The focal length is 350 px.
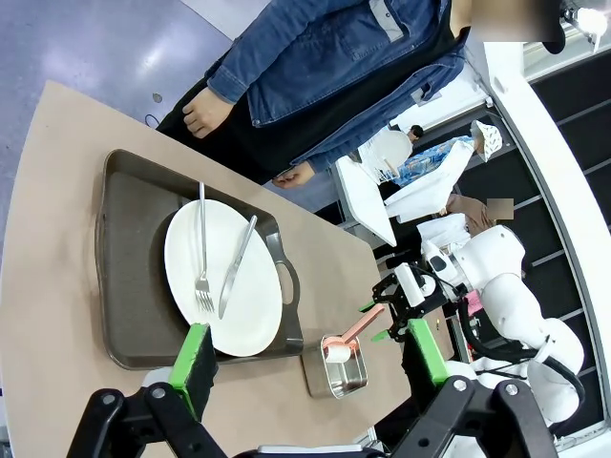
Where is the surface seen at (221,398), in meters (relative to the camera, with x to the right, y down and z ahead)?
(-0.116, 0.229, 0.440)

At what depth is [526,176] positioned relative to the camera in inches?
145.84

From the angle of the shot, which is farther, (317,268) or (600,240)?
(600,240)

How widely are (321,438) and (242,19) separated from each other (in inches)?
126.68

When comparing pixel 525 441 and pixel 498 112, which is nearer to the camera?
pixel 525 441

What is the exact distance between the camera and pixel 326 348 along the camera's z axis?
64.6 cm

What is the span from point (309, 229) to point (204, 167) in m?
0.367

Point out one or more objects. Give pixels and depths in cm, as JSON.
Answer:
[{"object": "plate", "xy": [240, 287], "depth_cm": 55.4}]

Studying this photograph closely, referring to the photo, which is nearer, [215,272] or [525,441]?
[525,441]

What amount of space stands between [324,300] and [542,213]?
12.885 ft

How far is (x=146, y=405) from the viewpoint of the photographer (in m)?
0.090

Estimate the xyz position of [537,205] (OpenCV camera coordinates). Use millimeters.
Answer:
(2840, -352, 3561)

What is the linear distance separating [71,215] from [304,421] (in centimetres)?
50.5

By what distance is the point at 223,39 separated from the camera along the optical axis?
2805mm

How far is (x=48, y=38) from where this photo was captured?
3.841ft

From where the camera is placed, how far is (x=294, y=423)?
21.42 inches

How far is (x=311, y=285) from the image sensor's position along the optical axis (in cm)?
79.2

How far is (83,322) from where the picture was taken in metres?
0.315
